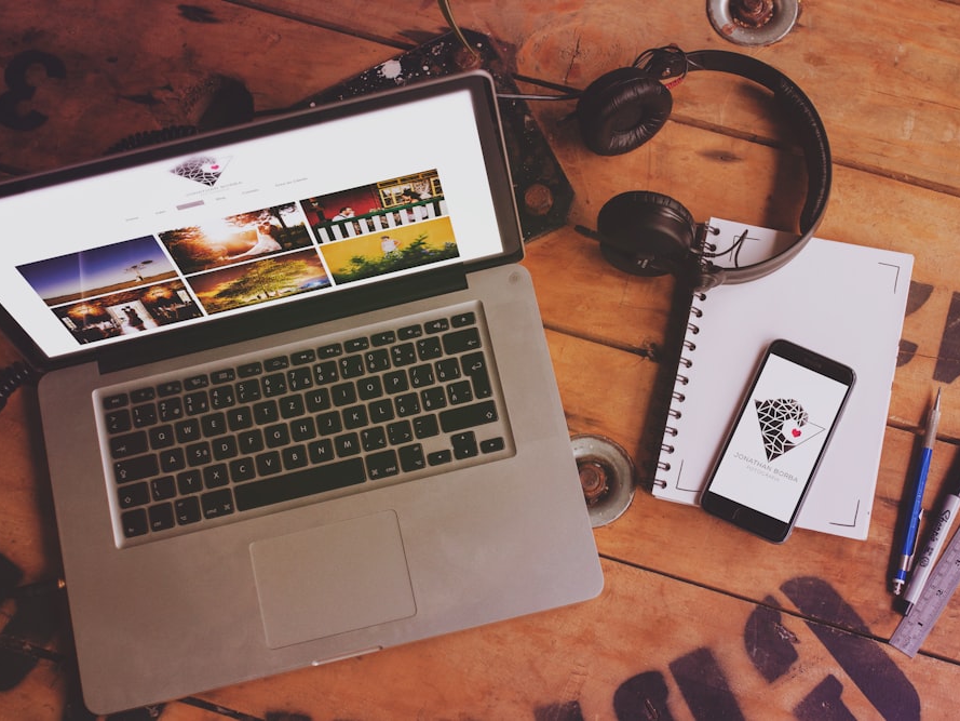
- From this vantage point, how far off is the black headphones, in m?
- about 0.572 m
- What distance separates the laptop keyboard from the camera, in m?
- about 0.591 m
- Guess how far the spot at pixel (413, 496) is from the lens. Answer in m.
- about 0.582 m
